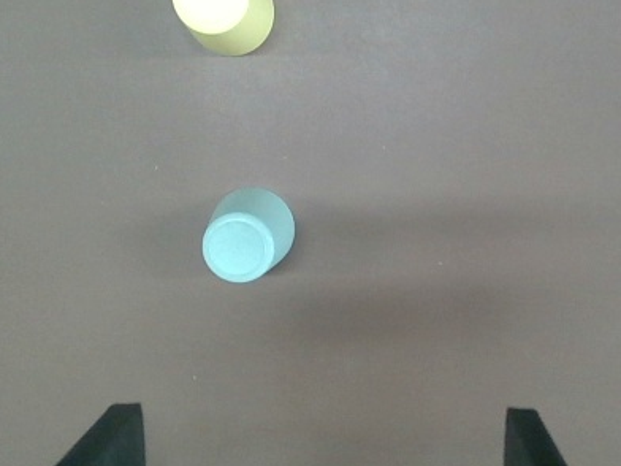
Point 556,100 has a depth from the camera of five hundred twenty-five millimetres.
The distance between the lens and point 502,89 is five hundred twenty-seven millimetres.
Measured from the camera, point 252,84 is five hundred forty-three millimetres away.
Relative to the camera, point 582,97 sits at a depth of five hundred twenty-three millimetres.
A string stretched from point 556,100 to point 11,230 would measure five hundred eight millimetres.
